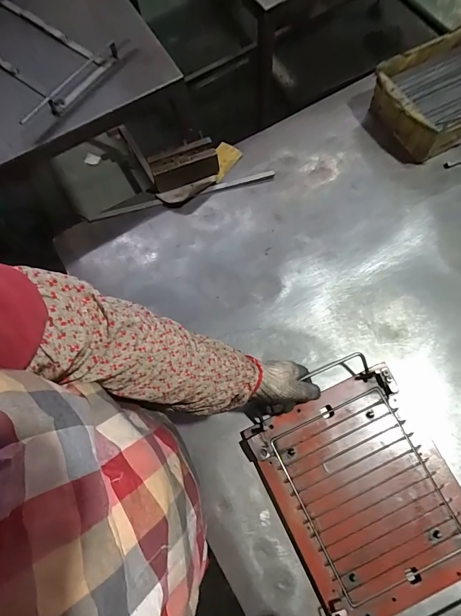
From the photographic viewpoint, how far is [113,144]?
1623 millimetres

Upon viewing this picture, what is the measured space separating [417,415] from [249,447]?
258 millimetres

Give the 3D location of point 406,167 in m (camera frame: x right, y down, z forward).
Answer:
(0.333, -0.257, 0.717)

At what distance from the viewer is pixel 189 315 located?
2.018 feet

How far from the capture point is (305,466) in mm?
501

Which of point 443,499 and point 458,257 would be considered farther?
point 458,257

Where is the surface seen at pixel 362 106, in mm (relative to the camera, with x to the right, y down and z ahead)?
(263, -389, 773)

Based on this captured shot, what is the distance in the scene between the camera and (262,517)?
0.491 meters

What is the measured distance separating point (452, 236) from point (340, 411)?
14.73 inches

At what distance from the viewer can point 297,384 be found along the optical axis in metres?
0.481

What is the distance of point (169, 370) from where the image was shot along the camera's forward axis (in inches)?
14.78

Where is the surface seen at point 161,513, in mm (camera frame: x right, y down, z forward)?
(-52, 157, 253)

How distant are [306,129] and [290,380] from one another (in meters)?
0.529

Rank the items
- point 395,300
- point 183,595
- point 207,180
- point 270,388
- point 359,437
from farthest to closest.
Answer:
point 207,180, point 395,300, point 359,437, point 270,388, point 183,595

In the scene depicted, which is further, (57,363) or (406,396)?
(406,396)

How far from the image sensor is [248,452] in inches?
20.86

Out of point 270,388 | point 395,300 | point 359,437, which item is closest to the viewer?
point 270,388

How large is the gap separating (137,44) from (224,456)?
68.3cm

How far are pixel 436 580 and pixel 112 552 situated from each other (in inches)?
18.83

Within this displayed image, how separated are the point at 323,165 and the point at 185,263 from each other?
1.074 feet

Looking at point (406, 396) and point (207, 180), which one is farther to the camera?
point (207, 180)

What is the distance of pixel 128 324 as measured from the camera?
340mm

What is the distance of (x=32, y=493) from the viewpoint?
0.166m
